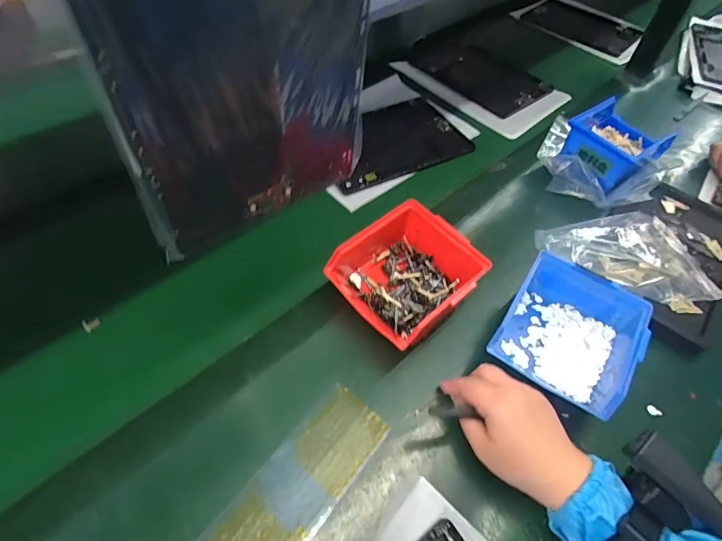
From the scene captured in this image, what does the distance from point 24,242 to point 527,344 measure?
2.532 feet

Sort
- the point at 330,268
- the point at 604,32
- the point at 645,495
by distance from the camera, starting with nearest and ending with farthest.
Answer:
1. the point at 645,495
2. the point at 330,268
3. the point at 604,32

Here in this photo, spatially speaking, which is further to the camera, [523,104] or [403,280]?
[523,104]

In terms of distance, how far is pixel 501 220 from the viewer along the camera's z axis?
55.6 centimetres

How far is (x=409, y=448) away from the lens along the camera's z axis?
0.386 m

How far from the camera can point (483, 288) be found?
0.489m

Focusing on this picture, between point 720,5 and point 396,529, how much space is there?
1460mm

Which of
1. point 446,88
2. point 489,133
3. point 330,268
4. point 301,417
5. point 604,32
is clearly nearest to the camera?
point 301,417

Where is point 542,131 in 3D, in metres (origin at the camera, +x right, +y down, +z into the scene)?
(0.287, -0.220, 0.665)

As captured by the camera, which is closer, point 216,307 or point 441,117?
point 216,307

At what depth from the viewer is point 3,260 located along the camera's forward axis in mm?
648

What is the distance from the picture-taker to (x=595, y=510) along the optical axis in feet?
0.997

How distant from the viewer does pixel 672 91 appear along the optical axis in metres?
0.771

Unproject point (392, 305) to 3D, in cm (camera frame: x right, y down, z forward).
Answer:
(3.4, 3.7, 45.7)

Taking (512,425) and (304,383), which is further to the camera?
(304,383)

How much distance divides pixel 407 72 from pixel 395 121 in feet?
0.464

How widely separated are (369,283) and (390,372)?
10.5 centimetres

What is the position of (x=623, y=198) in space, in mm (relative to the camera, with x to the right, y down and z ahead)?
(356, -97, 568)

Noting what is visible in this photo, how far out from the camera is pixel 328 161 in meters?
0.337

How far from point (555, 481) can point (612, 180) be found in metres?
0.435

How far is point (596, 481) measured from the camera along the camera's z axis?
31.8cm

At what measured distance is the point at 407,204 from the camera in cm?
47.3

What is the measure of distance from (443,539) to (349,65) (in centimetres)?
34.9
